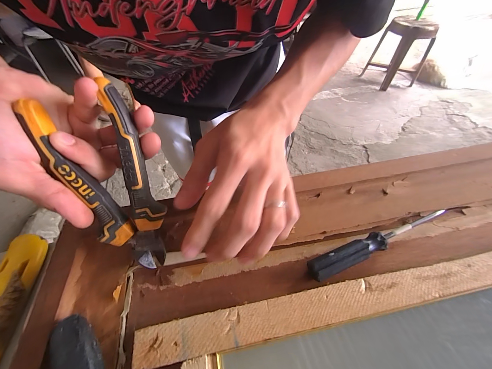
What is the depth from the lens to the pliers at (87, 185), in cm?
16.1
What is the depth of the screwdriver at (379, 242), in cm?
18.1
